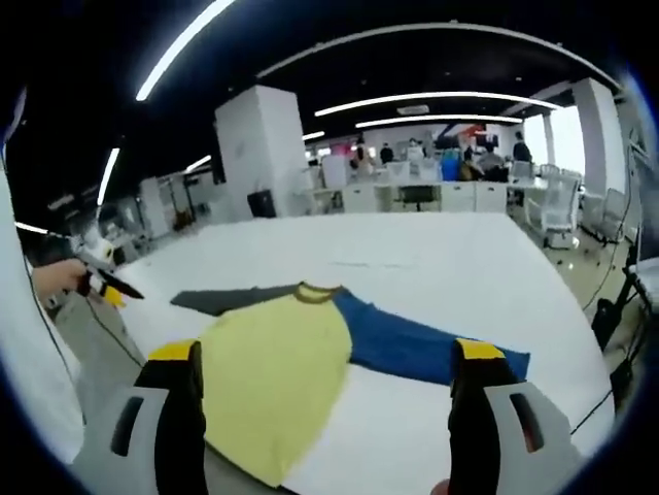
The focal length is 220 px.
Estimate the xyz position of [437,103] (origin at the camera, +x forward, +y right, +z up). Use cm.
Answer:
(465.1, 318.8, 415.0)

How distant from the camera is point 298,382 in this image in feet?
0.981

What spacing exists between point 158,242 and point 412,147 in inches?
300.86

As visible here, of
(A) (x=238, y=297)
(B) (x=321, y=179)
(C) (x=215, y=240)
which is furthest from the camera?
(B) (x=321, y=179)

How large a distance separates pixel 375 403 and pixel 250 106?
11.708 ft

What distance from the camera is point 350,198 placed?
8.476 feet

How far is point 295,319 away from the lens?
46.1cm

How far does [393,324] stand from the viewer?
391 mm

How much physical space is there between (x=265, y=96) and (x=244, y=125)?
1.820 ft

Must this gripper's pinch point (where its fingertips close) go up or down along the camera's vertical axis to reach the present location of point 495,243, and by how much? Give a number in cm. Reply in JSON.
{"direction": "up", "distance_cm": 7.2}

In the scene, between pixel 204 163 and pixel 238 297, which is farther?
pixel 204 163

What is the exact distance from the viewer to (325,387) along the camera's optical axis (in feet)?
0.932

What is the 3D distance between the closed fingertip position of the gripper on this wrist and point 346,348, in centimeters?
25.4

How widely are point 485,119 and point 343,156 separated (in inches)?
239.56

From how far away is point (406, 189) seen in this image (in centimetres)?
318.0

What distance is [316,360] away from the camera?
0.337m

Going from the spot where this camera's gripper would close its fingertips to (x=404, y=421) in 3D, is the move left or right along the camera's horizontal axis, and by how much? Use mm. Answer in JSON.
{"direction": "right", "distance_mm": 91}

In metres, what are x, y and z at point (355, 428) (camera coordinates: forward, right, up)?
(0.212, 0.039, -0.234)

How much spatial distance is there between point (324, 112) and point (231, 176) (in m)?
3.165

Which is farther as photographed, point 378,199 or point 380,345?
point 378,199

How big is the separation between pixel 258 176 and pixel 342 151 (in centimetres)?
327.2

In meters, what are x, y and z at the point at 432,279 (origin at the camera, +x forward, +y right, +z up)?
(0.502, 0.270, -0.079)

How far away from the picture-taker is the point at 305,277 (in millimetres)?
643

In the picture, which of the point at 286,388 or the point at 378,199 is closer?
the point at 286,388

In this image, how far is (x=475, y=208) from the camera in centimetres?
193.9

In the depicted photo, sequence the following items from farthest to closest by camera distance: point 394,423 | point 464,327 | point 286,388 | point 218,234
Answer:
point 218,234, point 464,327, point 286,388, point 394,423

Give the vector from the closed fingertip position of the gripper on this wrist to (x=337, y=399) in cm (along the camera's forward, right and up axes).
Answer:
(13.5, 0.5, -16.3)
